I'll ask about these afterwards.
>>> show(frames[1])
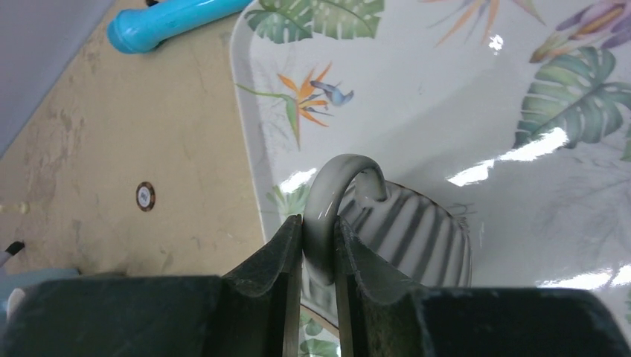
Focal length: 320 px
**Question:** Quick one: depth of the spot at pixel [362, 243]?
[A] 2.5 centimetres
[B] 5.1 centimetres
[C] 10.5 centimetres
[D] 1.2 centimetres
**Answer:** [C]

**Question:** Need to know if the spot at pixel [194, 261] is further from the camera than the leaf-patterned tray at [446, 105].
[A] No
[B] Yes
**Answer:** [B]

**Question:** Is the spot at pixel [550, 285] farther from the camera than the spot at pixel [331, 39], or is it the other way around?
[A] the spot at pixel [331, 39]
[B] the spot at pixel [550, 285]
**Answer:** [A]

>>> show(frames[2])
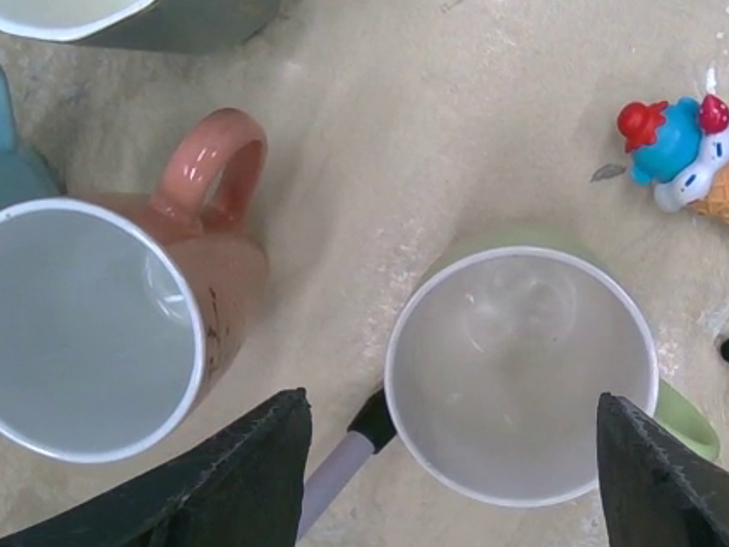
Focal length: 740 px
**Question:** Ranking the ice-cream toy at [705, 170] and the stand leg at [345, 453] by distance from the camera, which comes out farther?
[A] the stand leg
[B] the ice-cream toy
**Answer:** [A]

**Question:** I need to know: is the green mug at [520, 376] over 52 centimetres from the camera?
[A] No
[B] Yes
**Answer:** [A]

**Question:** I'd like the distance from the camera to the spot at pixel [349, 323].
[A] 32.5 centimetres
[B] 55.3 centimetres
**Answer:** [A]

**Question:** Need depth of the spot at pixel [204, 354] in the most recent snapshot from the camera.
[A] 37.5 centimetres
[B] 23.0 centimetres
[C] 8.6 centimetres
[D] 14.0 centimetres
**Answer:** [B]

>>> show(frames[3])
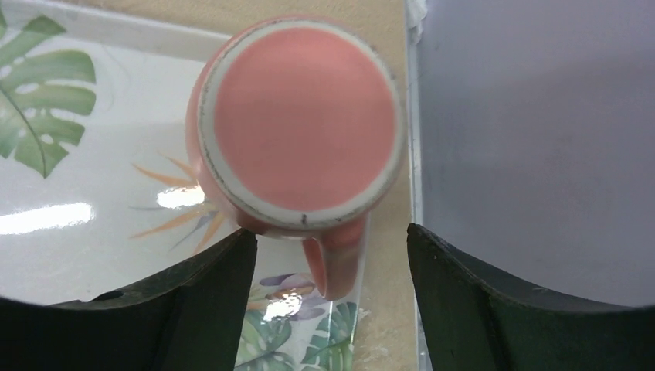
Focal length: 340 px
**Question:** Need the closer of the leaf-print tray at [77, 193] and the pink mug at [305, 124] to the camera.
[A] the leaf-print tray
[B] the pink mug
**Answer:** [B]

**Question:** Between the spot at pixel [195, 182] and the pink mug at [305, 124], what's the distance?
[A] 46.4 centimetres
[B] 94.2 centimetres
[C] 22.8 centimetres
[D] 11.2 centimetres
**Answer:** [D]

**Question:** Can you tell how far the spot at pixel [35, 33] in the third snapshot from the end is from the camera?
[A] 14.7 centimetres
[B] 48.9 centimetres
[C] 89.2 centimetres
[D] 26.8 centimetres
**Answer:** [B]

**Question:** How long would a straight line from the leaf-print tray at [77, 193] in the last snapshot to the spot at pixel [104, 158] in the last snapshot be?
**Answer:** 2.2 centimetres

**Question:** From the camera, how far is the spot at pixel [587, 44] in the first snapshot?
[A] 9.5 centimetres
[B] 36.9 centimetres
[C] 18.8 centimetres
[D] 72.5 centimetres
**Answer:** [C]

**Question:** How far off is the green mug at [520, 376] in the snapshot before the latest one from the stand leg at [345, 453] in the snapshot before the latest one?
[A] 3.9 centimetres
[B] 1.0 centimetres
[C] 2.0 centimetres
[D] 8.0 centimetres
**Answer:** [D]

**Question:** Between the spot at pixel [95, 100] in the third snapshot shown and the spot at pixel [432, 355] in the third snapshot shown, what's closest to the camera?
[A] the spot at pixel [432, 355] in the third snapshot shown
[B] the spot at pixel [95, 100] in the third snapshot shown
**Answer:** [A]

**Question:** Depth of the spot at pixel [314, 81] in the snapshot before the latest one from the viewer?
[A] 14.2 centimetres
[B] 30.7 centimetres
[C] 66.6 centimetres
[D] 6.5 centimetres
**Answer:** [B]

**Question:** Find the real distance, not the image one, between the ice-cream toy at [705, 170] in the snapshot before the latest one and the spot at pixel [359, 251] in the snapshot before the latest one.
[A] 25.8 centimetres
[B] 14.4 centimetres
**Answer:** [B]

